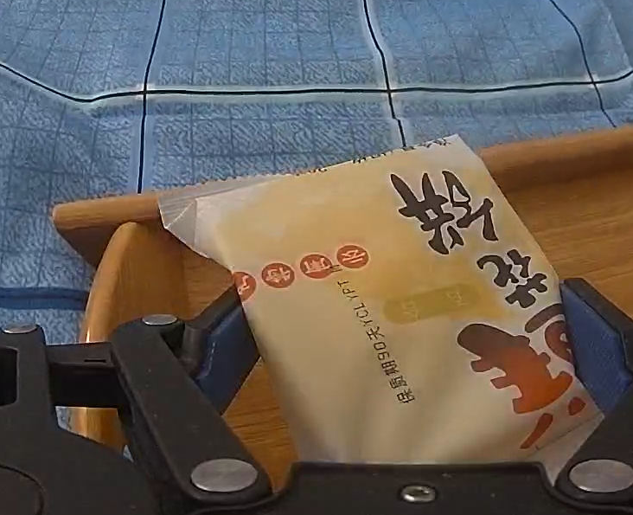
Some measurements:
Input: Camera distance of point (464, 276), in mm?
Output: 144 mm
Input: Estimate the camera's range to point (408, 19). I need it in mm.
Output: 312 mm
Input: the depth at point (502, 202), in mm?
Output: 159 mm
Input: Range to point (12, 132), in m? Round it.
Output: 0.24 m
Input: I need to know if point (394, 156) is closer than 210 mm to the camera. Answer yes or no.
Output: yes
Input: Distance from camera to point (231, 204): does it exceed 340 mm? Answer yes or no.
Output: no
